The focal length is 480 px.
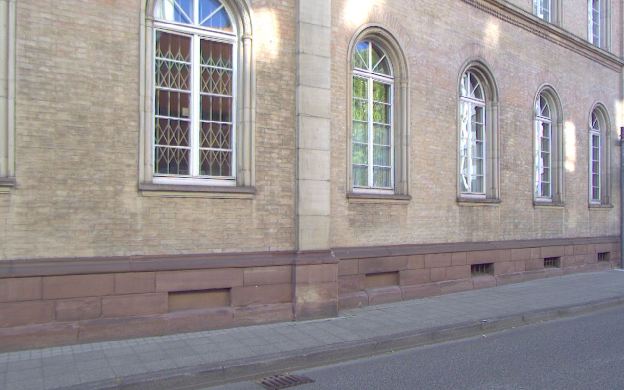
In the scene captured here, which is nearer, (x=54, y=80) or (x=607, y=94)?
(x=54, y=80)

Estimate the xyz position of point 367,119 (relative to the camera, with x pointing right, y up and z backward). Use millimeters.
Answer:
(974, 1278, -8562)

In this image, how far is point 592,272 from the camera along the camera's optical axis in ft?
40.0

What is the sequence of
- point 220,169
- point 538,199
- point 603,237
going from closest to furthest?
point 220,169 → point 538,199 → point 603,237

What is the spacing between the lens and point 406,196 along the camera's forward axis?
8.84 metres

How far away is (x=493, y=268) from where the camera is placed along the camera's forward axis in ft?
34.3

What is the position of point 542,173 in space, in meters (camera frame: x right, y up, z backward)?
(6.01, 0.54, -12.81)

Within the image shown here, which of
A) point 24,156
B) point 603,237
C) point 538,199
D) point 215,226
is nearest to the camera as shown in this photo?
point 24,156

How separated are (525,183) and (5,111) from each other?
10.5 meters

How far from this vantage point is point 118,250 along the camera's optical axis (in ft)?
18.9

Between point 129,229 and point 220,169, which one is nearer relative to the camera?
point 129,229

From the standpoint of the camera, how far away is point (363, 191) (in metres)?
8.10

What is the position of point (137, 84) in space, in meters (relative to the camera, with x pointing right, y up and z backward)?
(-2.16, 1.30, -5.91)

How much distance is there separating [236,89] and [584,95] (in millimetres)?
11119

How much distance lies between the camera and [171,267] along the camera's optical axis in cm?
597

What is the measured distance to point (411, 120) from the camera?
8985 millimetres

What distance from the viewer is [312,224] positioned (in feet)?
23.0

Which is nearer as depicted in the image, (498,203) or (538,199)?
(498,203)

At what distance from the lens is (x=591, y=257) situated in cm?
1354

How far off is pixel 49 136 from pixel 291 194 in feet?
10.4

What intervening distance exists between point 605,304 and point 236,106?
7383mm

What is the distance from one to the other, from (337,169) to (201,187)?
243 cm

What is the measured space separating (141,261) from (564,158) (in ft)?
37.1
